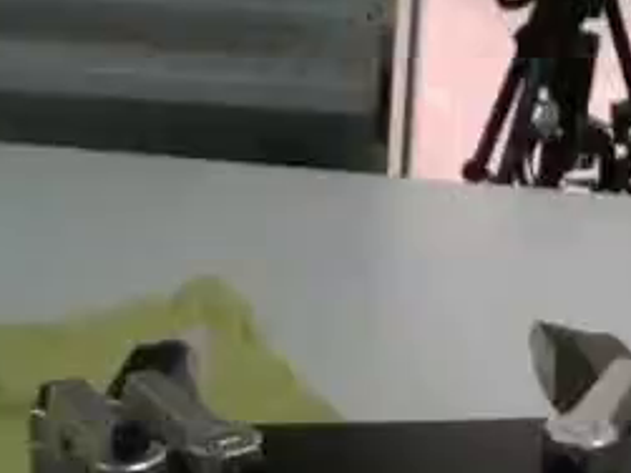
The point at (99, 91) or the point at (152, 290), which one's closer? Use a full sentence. Looking at the point at (152, 290) and the point at (99, 91), the camera sits closer to the point at (152, 290).
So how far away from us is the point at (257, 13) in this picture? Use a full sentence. The point at (257, 13) sits 4.7 feet from the camera.
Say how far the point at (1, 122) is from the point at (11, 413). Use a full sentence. The distance from the point at (1, 122) to the point at (11, 413) is 4.2 feet.
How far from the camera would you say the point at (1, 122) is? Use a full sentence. The point at (1, 122) lies at roughly 5.2 feet from the camera.
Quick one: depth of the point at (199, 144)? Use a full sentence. The camera sees the point at (199, 144) at a depth of 5.0 feet.
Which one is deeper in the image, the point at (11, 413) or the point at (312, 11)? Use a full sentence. Comparing how far the point at (312, 11) and the point at (11, 413) are from the camera, the farther is the point at (312, 11).
